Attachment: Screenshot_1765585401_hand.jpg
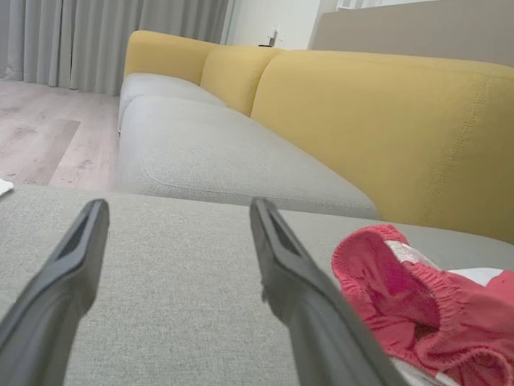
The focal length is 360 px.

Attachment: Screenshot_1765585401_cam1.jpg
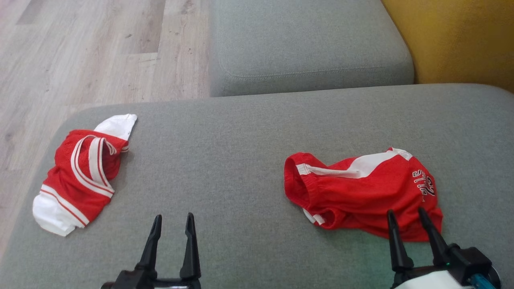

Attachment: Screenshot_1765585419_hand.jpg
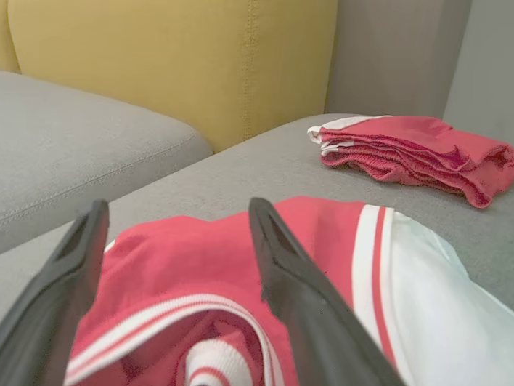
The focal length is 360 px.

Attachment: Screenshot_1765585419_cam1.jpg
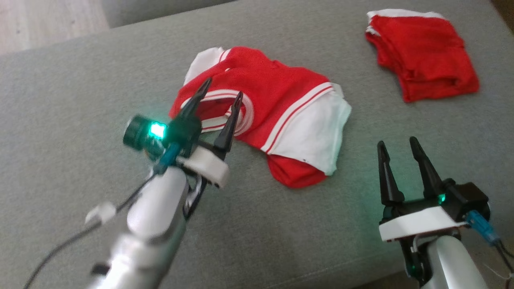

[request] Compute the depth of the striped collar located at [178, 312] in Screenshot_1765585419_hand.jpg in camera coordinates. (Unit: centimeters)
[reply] The striped collar located at [178, 312] in Screenshot_1765585419_hand.jpg sits about 14cm away.
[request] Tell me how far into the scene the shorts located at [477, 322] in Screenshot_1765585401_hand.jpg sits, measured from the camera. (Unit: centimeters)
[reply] 28cm or so.
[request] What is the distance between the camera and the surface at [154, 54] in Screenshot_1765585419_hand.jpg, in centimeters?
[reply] That's 72cm.
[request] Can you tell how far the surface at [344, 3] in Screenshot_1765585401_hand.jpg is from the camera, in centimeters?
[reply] Roughly 192cm from the viewpoint.
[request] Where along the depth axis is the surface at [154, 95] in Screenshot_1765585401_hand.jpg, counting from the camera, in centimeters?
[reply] The depth is 161cm.
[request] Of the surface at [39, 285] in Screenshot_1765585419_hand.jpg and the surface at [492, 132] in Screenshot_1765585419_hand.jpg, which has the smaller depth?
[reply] The surface at [39, 285] in Screenshot_1765585419_hand.jpg is closer.
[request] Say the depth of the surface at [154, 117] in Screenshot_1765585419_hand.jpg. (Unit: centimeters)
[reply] That's 66cm.
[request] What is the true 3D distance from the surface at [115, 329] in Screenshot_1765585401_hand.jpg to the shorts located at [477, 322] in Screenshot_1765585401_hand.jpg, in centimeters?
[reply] The distance is about 25cm.
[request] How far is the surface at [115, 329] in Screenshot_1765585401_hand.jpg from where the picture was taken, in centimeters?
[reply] It's about 24cm away.
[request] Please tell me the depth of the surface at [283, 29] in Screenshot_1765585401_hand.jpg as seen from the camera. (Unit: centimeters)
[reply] Approximately 228cm.
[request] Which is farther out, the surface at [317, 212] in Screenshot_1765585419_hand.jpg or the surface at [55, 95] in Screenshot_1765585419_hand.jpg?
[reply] Farther: the surface at [55, 95] in Screenshot_1765585419_hand.jpg
